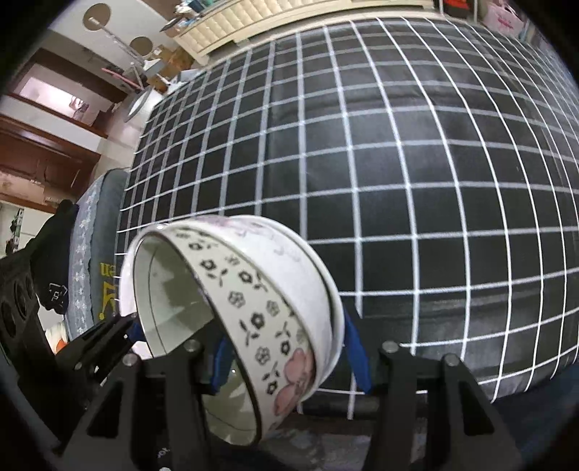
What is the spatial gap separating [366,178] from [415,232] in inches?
2.71

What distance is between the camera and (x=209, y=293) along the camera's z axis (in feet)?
0.200

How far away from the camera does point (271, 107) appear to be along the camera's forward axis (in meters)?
0.253

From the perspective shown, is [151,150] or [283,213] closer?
[283,213]

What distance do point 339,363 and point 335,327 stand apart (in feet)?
0.346

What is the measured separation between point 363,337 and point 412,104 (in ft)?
0.803

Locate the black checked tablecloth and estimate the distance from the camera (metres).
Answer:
(434, 181), 0.169 metres

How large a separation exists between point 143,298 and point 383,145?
0.241 metres

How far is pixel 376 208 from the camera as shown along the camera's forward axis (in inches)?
7.41

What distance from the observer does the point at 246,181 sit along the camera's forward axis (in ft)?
0.813

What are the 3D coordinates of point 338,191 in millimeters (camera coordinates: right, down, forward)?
(46, -52, 204)

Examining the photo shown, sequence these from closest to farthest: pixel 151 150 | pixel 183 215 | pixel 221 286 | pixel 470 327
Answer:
1. pixel 221 286
2. pixel 470 327
3. pixel 183 215
4. pixel 151 150

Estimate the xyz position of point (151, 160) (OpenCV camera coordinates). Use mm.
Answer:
(-278, -170, 354)

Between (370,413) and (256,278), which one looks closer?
(256,278)

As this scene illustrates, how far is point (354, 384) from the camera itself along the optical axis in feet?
0.556

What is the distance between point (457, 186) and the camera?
15.9 cm

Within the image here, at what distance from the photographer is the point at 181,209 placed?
0.942 ft

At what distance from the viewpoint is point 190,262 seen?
0.064 m
